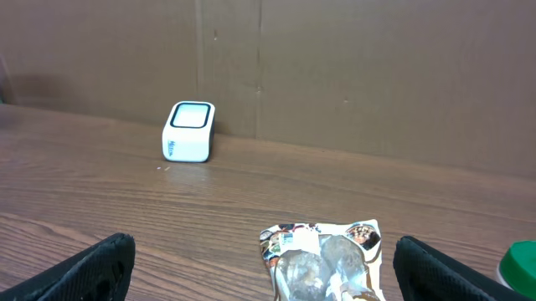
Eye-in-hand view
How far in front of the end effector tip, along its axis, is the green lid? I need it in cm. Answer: 10.3
